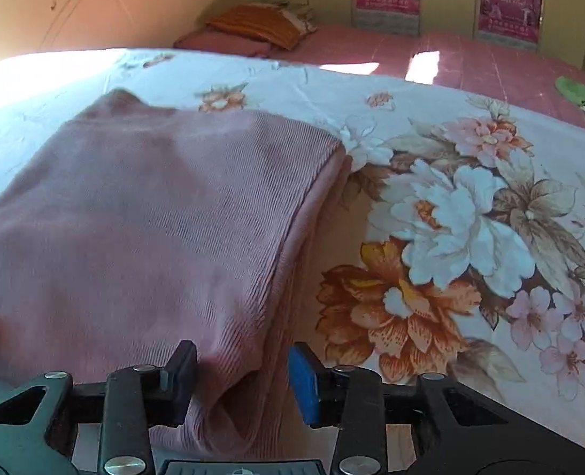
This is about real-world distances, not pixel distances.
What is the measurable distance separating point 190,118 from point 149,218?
13.0 cm

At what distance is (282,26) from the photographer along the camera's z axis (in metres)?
1.58

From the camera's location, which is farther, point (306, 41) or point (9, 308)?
point (306, 41)

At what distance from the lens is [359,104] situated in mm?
401

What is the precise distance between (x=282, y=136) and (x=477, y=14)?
234.0cm

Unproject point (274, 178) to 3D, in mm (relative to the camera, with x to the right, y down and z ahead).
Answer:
(-11, -37, 251)

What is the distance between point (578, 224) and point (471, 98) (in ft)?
0.71

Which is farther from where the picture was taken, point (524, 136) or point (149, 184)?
point (524, 136)

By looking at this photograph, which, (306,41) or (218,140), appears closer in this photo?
(218,140)

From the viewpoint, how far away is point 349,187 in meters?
0.30

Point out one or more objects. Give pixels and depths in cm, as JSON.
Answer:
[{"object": "cream headboard", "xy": [115, 9], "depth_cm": 112.3}]

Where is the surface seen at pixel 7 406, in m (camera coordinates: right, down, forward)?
(-0.061, 0.036, 0.065)

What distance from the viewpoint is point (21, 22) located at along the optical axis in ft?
2.63

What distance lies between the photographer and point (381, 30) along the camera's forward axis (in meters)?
2.19

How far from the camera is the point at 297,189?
0.793 feet

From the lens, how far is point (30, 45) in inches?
33.78

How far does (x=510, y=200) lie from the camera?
0.28 metres

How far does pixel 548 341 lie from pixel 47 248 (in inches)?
11.70
